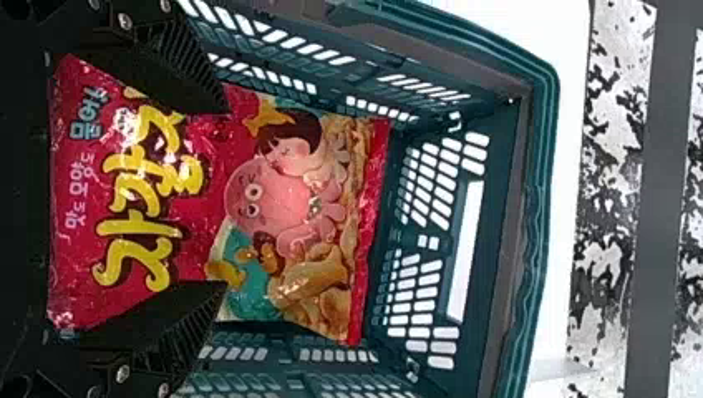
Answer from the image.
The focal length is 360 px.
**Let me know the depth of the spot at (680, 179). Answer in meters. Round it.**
Around 1.7 meters

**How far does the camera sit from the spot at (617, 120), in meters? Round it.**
Around 1.6 meters

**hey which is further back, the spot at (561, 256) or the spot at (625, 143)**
The spot at (625, 143)

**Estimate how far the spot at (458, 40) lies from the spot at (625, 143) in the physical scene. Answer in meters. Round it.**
Around 1.9 meters

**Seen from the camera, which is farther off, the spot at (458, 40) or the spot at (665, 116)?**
The spot at (665, 116)

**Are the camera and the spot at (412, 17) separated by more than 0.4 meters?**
No

